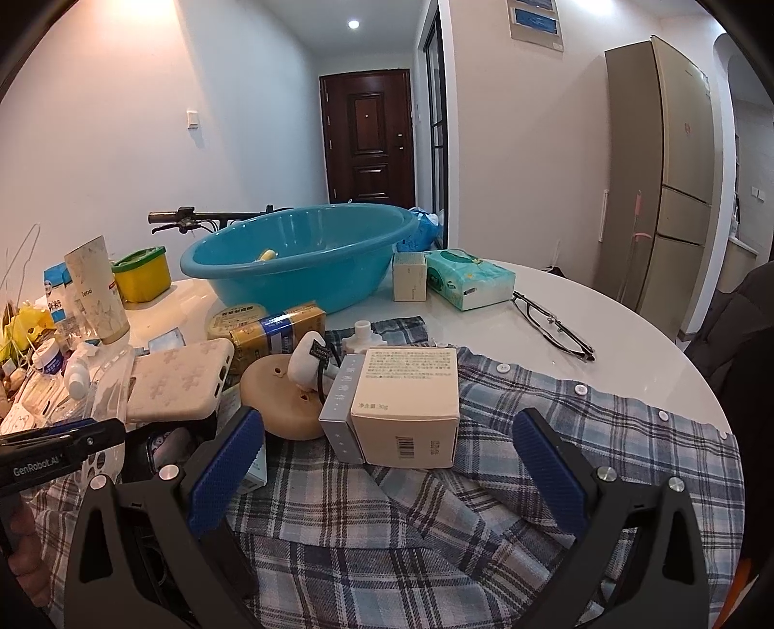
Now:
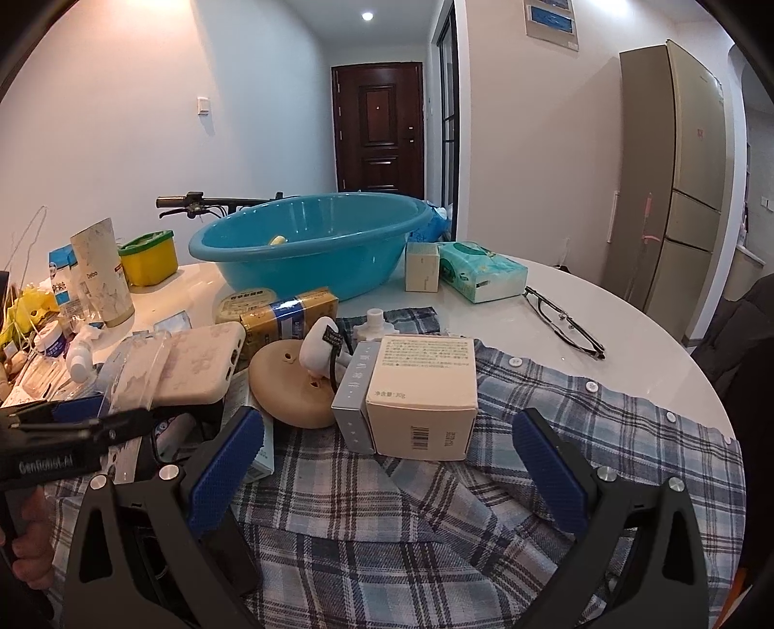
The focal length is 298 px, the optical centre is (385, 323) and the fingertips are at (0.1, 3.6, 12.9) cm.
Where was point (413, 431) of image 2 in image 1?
[398, 440]
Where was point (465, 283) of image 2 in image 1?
[452, 291]
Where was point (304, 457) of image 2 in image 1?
[295, 468]
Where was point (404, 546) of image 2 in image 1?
[393, 553]
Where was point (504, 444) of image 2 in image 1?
[491, 450]
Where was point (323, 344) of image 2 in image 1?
[310, 358]
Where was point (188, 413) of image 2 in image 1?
[183, 428]
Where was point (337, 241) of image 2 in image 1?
[325, 255]
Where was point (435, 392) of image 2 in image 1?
[417, 403]
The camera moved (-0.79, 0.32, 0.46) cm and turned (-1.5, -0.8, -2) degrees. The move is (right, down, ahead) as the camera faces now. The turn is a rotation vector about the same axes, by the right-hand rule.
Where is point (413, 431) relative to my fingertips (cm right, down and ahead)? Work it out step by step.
Match in image 1: (398, 440)
Lens distortion: small
With the camera's turn undone = (398, 440) rotated by (1.5, 0.8, 2) degrees = (398, 432)
Parallax in x = 398 - 413 = -15 px
Pixels from centre = 398 - 385 = 13 px
Depth = (focal length * move right - pixels from centre * move ahead) / parallax = (298 * (-0.79) - 13 * 0.46) / (-15) = (-235.42 - 5.98) / (-15) = -241.4 / (-15) = 16.1 cm
Right of the camera ≈ 1.6 cm
Down from the camera ≈ 6.1 cm
From the fingertips = (right, down, depth) - fingertips = (1.6, 6.1, 16.1) - (0.1, 3.6, 12.9) = (1.5, 2.5, 3.2) cm
Between the fingers? no
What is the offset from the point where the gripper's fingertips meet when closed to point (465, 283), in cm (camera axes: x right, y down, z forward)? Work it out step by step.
Match in image 1: (452, 291)
Lens distortion: small
With the camera's turn undone = (452, 291) rotated by (1.5, 0.8, 2) degrees = (458, 285)
Parallax in x = 458 - 465 = -7 px, too small to triangulate
Estimated depth ≈ 34.7 cm
Right of the camera ≈ 9.6 cm
Down from the camera ≈ -4.8 cm
From the fingertips = (right, down, depth) - fingertips = (9.6, -4.8, 34.7) - (0.1, 3.6, 12.9) = (9.5, -8.4, 21.8) cm
Between the fingers? no
